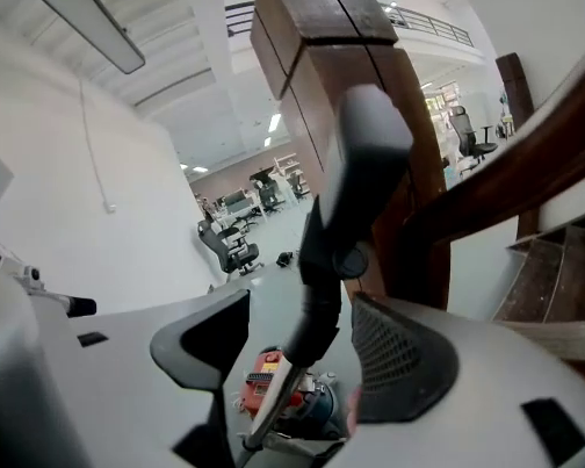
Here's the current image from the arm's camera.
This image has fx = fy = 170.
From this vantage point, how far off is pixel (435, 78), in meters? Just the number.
2.322
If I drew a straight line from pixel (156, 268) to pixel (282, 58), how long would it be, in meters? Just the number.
1.806
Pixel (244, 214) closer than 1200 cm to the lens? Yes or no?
yes
